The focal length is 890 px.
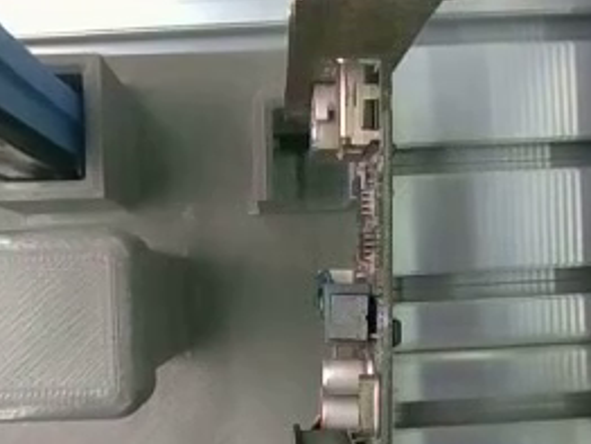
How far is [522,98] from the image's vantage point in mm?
283

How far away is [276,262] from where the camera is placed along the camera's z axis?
274 millimetres

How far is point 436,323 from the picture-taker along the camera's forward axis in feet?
0.917

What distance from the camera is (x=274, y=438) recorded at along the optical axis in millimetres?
271

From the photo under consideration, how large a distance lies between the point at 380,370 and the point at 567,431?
0.508 ft

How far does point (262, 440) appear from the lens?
0.270 metres

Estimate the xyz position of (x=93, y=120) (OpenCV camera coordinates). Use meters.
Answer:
(-0.053, -0.026, 0.236)

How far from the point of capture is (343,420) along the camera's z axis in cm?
15.2

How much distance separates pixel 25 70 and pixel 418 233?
5.29 inches

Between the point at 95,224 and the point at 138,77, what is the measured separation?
47 mm

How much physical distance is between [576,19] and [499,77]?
30mm

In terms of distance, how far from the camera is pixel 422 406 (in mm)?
278

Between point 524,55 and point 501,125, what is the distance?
0.023m

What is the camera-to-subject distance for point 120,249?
0.134 meters

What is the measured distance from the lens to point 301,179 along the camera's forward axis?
253mm

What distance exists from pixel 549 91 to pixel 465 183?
3.9 centimetres

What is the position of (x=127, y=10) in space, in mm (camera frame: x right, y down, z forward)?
(-52, -65, 285)

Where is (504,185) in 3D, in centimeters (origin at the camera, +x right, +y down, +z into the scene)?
(6.6, -1.1, 28.2)
